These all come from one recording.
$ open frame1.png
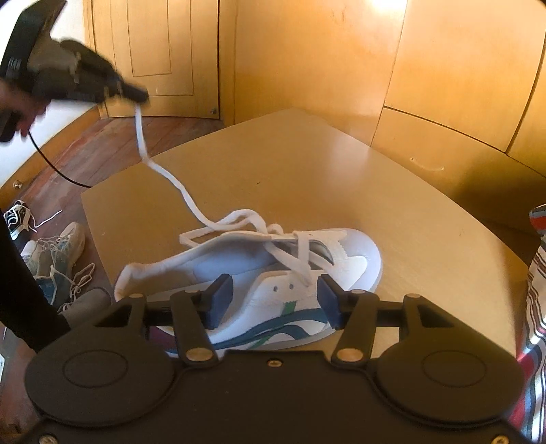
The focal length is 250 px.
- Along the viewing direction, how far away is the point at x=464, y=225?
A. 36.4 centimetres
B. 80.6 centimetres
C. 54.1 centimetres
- A
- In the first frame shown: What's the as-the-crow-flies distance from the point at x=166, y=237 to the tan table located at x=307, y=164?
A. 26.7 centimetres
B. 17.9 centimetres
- A
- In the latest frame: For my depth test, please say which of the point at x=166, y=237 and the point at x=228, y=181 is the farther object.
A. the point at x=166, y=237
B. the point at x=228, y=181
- B
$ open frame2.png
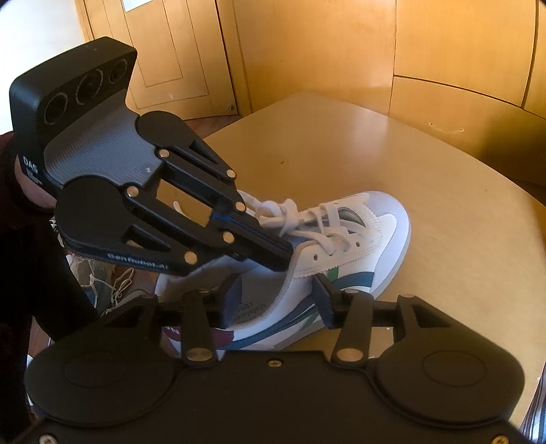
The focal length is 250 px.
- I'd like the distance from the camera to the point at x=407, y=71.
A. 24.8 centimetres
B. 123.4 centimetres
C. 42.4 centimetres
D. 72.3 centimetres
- C
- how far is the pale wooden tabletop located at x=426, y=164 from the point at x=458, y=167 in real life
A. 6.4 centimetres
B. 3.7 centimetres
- A
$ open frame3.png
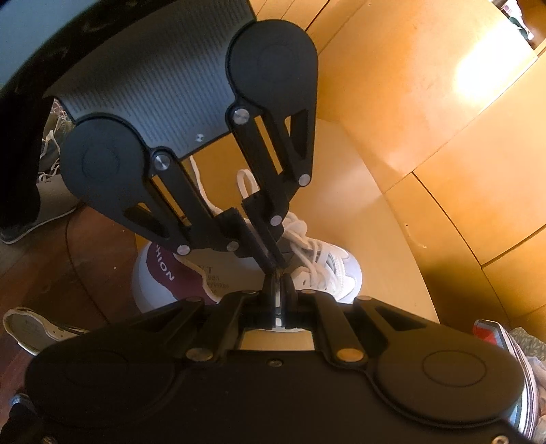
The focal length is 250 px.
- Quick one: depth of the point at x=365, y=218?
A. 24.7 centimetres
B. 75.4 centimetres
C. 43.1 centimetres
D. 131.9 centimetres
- C
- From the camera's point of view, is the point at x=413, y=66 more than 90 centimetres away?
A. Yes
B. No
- B
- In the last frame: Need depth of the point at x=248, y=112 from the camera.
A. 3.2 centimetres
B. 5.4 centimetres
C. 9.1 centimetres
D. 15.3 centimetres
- C
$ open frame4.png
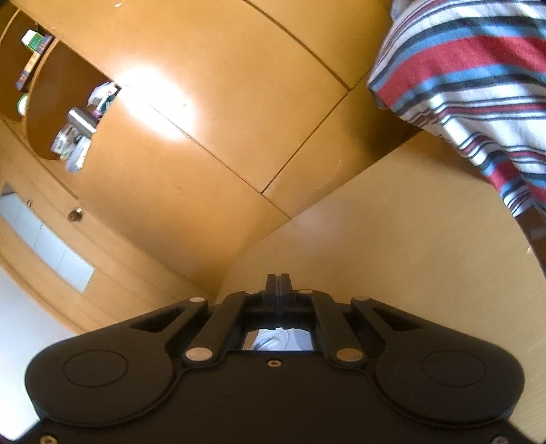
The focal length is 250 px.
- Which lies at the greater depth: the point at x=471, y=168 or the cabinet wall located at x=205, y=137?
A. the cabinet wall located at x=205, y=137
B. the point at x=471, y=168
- A
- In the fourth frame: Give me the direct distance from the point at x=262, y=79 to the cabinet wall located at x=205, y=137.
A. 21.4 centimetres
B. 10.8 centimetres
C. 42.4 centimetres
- A
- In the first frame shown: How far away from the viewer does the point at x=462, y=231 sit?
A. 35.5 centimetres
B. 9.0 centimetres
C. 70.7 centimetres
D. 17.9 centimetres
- A
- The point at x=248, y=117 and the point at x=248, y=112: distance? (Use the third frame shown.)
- 0.2 centimetres
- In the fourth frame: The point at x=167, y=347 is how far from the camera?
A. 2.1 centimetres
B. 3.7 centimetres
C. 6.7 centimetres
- C
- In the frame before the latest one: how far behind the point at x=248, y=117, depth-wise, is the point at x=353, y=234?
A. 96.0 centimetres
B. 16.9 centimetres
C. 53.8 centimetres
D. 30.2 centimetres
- D
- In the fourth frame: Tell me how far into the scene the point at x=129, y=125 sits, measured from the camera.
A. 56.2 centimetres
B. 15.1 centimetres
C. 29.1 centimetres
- A
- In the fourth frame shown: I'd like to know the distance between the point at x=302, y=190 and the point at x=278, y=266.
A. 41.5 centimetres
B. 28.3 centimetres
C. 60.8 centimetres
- B
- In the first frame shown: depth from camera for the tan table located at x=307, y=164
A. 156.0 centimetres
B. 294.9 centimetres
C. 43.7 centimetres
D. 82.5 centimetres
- C
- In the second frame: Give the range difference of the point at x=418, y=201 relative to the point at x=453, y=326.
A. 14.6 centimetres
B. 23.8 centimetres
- B
